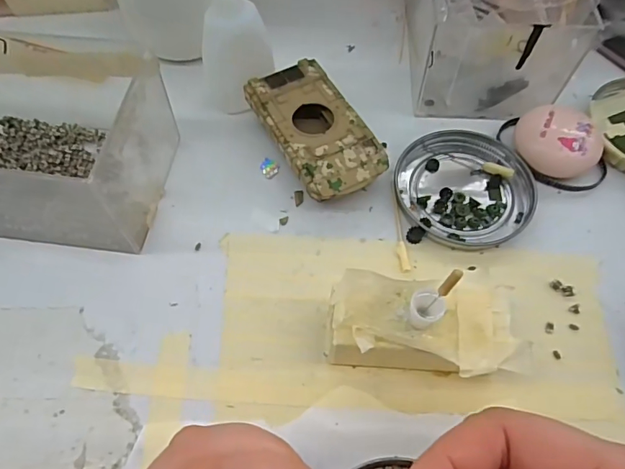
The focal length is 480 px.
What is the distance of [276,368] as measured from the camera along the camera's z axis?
0.233m

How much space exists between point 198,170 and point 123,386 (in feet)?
0.433

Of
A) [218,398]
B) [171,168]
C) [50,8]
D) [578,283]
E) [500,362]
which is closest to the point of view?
[500,362]

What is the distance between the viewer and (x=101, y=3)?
0.361m

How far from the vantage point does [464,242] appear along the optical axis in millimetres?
268

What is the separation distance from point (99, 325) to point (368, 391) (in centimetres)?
14.1

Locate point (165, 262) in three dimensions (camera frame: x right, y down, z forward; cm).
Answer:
(-8.1, 1.6, 26.4)

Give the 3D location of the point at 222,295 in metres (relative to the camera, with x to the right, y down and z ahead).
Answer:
(-0.048, 0.032, 0.254)

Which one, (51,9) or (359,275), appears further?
(51,9)

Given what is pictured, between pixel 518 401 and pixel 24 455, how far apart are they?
0.229m

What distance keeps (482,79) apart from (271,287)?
0.180m

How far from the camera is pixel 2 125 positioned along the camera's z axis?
303 millimetres

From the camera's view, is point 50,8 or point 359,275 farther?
point 50,8

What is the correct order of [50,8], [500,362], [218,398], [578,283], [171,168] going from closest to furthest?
[500,362], [218,398], [578,283], [171,168], [50,8]

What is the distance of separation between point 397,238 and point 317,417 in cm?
10.5

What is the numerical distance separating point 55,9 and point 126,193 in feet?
0.627

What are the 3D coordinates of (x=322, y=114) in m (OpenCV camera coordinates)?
(0.006, -0.075, 0.298)

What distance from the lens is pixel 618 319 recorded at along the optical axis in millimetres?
246

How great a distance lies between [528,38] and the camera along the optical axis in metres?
0.258

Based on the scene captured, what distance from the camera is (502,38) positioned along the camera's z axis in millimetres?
260

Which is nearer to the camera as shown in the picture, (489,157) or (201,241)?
(201,241)

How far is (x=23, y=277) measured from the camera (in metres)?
0.262

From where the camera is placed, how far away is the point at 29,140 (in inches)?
11.79
